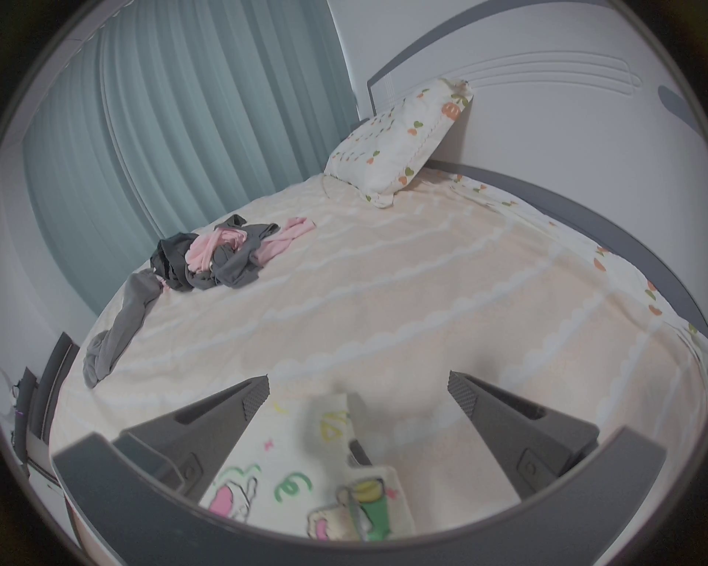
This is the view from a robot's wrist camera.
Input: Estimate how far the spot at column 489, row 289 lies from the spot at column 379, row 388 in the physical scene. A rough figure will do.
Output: about 15cm
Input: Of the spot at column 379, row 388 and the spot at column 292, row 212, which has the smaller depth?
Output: the spot at column 379, row 388
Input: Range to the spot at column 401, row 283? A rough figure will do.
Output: about 21cm
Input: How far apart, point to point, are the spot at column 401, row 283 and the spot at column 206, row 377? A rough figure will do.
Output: about 24cm
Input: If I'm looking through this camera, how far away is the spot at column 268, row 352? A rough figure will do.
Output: about 18cm
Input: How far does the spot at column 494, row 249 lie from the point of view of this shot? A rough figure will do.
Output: about 21cm
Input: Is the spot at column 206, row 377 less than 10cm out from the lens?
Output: nope
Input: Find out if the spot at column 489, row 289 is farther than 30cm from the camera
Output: nope
